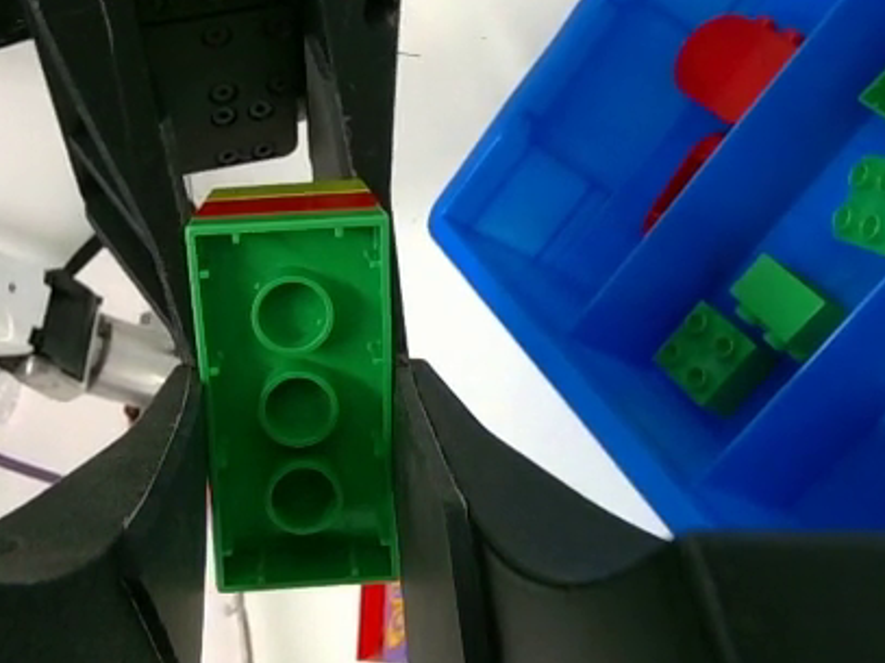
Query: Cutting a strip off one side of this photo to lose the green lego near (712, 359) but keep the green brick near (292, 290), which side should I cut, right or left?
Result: right
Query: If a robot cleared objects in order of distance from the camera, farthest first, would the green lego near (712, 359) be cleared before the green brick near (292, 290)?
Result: yes
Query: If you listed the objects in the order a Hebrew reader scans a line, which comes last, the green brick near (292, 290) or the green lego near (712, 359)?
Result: the green brick
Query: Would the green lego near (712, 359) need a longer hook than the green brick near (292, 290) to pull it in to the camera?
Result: yes
